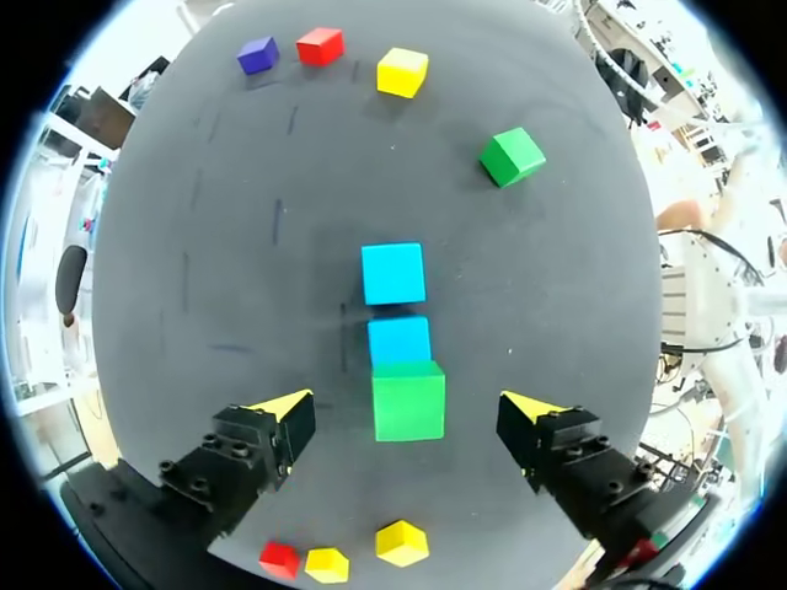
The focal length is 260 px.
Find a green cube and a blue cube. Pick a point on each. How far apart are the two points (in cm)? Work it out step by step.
Green cube: pixel (408, 390), depth ≈ 10.0 cm
Blue cube: pixel (391, 264), depth ≈ 13.0 cm
Difference across the image ≈ 5.5 cm
Depth difference = 13.0 - 10.0 = 3.0 cm
Total distance = √(difference across the image² + depth difference²) = √(5.5² + 3.0²) = 6.3 cm
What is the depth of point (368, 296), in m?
0.129
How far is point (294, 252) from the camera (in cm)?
15.4
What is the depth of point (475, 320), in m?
0.163
